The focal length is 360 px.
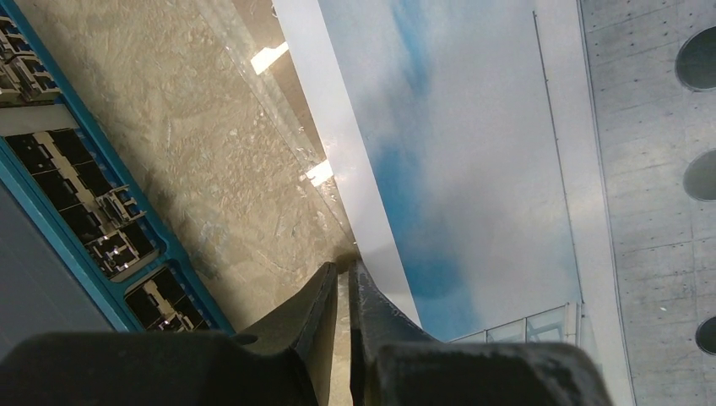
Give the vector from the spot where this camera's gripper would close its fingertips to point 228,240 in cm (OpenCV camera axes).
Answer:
(-5.1, -1.0, 1.0)

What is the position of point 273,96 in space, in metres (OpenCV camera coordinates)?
(-0.033, -0.040, 0.133)

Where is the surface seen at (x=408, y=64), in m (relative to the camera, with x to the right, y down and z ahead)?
(0.015, -0.046, 0.118)

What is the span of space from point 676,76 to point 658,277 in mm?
68

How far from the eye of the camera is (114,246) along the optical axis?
0.14 metres

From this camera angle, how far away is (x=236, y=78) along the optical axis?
0.13 meters

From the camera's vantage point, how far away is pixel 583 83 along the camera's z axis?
0.366ft

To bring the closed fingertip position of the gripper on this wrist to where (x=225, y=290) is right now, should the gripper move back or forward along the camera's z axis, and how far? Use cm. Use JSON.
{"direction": "forward", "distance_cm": 2.0}

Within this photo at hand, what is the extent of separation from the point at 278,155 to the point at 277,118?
0.55 inches

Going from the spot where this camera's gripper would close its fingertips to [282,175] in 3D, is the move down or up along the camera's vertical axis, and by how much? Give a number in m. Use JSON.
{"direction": "up", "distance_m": 0.037}

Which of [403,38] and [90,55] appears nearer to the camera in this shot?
[403,38]

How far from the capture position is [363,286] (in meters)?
0.11

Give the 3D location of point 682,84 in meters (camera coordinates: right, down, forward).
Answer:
(0.095, -0.036, 0.107)

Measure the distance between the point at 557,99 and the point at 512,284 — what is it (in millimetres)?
68

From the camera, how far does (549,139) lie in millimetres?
119

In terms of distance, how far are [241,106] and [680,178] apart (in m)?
0.15

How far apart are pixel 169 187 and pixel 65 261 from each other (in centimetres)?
4.6

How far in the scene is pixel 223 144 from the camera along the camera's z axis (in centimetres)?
14.3

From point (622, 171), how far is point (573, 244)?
0.096 ft

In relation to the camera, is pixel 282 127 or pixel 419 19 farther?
pixel 282 127

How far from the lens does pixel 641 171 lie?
4.63 inches

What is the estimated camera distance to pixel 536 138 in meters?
0.12

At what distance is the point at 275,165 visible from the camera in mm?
142

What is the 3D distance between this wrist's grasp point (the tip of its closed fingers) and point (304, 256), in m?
0.02

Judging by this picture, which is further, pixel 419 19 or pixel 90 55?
pixel 90 55
